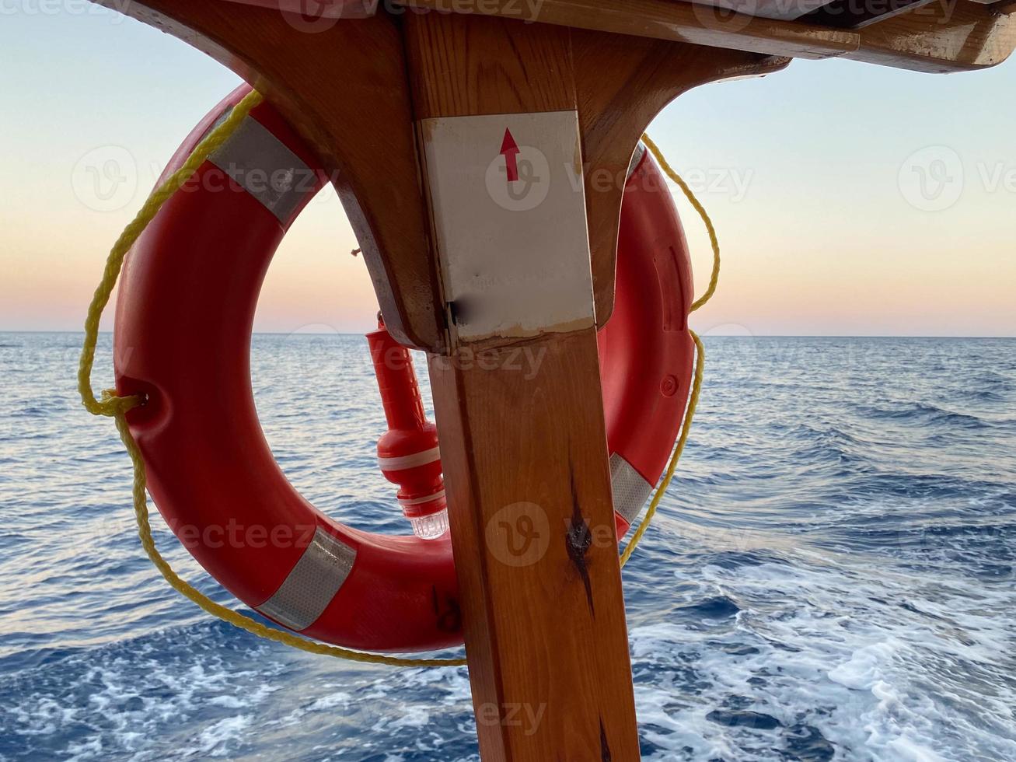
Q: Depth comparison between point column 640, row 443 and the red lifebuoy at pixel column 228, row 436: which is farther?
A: Point column 640, row 443
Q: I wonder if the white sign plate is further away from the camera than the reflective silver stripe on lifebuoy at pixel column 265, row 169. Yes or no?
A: No
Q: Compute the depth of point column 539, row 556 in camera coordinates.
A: About 104.6 cm
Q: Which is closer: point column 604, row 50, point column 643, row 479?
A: Point column 604, row 50
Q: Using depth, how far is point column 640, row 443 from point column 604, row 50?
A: About 72.1 cm
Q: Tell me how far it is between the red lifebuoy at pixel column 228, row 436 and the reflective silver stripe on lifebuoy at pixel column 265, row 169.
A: About 33.2 cm
